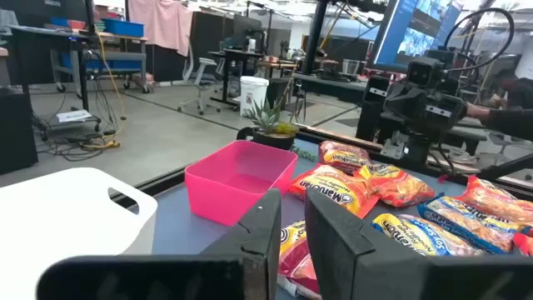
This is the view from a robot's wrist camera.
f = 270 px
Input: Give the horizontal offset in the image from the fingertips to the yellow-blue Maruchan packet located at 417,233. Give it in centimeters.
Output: 19.2 right
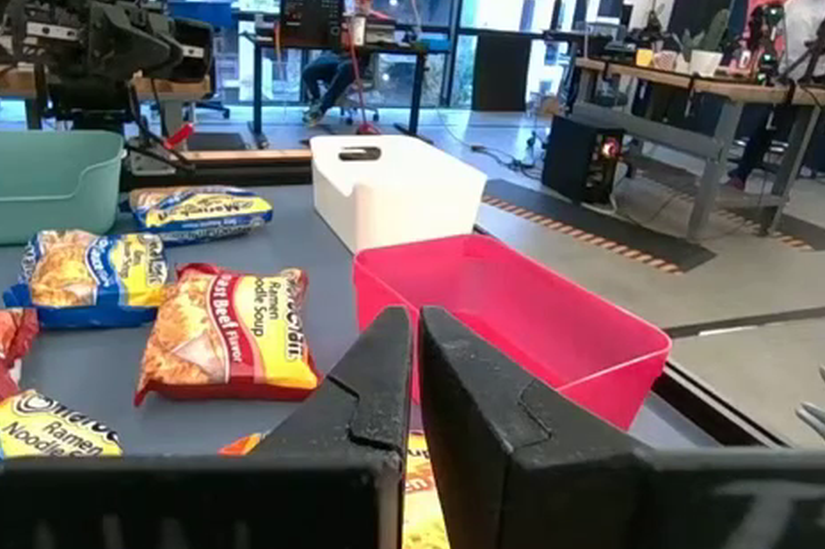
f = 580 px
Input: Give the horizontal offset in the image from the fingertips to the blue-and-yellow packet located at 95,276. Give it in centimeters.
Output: 21.1 left
